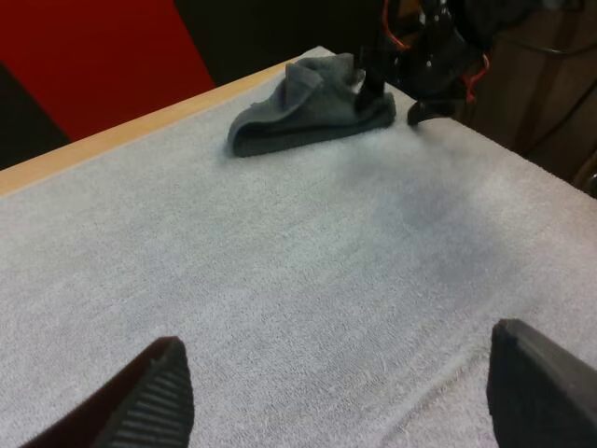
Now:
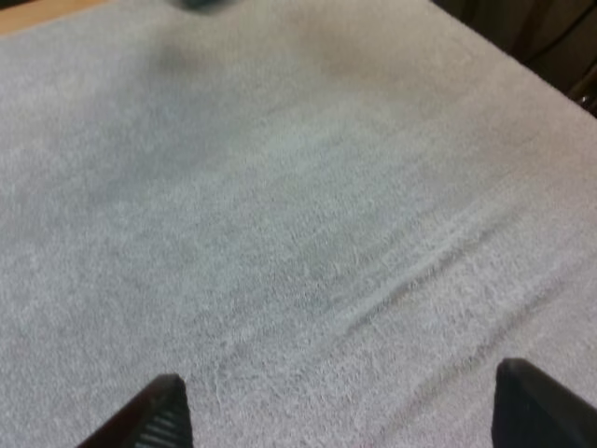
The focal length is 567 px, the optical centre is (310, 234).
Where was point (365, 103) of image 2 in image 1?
[378, 209]
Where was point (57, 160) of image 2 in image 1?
[97, 288]
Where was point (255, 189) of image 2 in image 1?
[280, 299]
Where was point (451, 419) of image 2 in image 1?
out of view
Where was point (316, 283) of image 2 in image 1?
[346, 388]
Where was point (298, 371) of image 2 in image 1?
out of view
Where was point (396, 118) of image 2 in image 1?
[410, 220]
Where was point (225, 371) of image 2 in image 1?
out of view
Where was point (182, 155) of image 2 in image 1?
[211, 273]
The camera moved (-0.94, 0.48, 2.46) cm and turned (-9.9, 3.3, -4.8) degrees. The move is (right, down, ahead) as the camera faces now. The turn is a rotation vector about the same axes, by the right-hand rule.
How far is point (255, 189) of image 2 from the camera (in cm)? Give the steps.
Match in image 1: (280, 299)
Lens distortion: small
Corrected for the turn = (280, 299) rotated by (9.9, -3.3, 4.8) degrees = (246, 197)
Parallax in x = 246 − 255 = -9 px, too small to triangulate
Estimated depth ≈ 46.3 cm
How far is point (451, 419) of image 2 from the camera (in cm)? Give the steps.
Match in image 1: out of view, so can't triangulate
Estimated depth ≈ 38.9 cm
